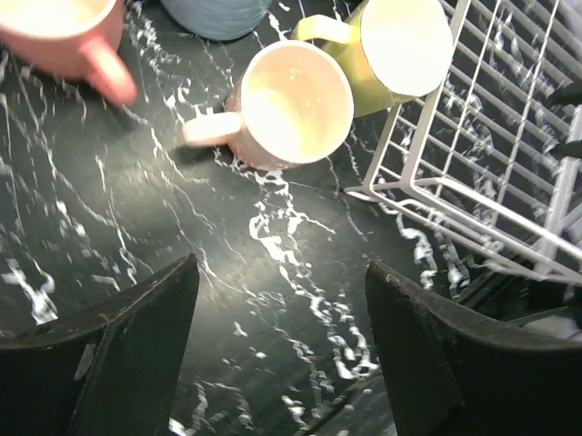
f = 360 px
Q: Should the camera swing right or left to carry the pink mug near column 55, row 36 away from the centre of the view?
A: right
Q: If a reach ended at the peach mug near column 291, row 104 instead of the pink mug near column 55, row 36, which way must the arm go to fix it, right or left?
A: left
Q: If the gripper always grabs whichever remaining object is closest to the camera, would it grab the pink mug near column 55, row 36 later than the peach mug near column 291, row 104?
A: no
